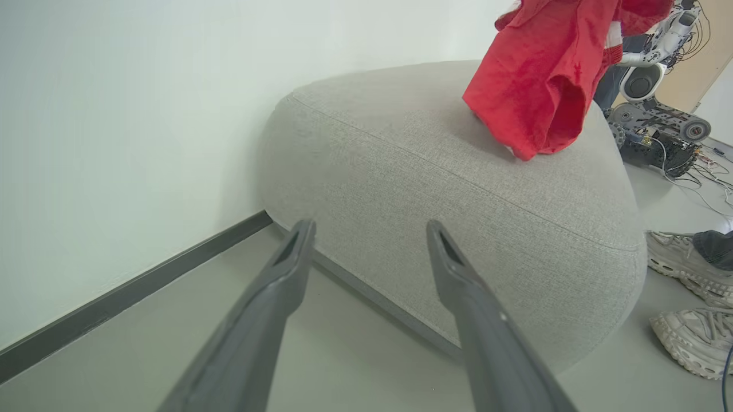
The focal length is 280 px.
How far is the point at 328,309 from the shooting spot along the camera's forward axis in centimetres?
53.7

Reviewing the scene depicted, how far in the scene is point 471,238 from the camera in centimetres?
31.5

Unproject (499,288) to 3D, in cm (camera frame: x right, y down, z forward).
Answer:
(14.8, 7.8, 31.5)

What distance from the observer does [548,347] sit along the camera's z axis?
31.4cm

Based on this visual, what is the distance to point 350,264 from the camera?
1.432 feet

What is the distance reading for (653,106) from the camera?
1452 millimetres

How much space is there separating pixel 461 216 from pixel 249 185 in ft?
1.401

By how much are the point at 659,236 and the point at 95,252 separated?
1.373m

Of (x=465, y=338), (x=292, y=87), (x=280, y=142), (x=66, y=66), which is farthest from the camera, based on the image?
(x=292, y=87)

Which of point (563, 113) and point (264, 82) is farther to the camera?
point (264, 82)

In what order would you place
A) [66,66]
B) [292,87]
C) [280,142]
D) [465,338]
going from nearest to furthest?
[465,338] < [66,66] < [280,142] < [292,87]

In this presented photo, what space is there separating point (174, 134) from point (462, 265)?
0.454 meters

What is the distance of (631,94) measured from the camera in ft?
4.680

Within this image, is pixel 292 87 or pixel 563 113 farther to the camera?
pixel 292 87

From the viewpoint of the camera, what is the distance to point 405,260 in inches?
14.63

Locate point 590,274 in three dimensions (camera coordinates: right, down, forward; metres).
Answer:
(0.225, 0.055, 0.277)

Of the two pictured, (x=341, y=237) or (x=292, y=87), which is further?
(x=292, y=87)

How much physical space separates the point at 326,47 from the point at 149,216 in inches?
17.06

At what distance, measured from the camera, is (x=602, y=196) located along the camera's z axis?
315 millimetres

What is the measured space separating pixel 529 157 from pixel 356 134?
208 millimetres

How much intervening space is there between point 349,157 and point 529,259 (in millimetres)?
244

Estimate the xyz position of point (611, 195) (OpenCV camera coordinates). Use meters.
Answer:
(0.289, -0.030, 0.322)

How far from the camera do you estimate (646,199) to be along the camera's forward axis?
1194mm
